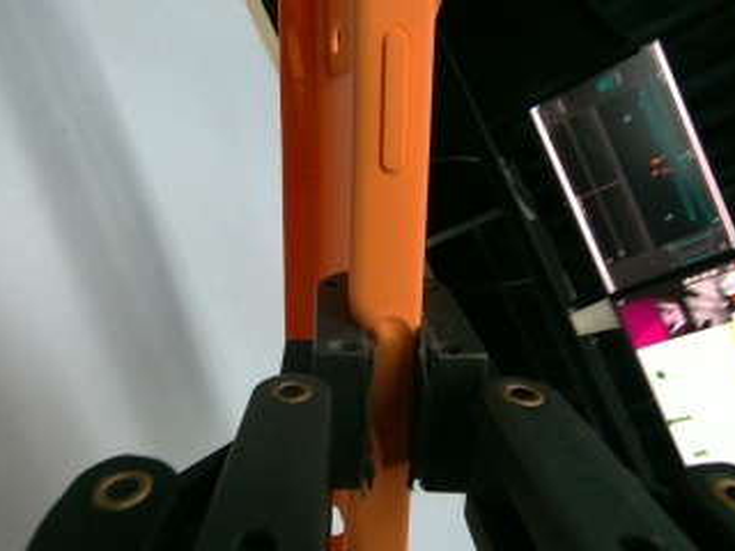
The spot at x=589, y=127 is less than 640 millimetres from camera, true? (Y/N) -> N
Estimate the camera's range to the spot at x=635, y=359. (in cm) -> Depth: 152.9 centimetres.
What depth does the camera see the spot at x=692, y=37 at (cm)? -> 140.3 centimetres or so.
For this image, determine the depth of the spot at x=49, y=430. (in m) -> Close to 0.149 metres.
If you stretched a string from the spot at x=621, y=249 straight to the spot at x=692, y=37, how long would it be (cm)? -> About 59.9 centimetres apart.
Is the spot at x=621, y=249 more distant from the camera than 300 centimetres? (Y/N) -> N
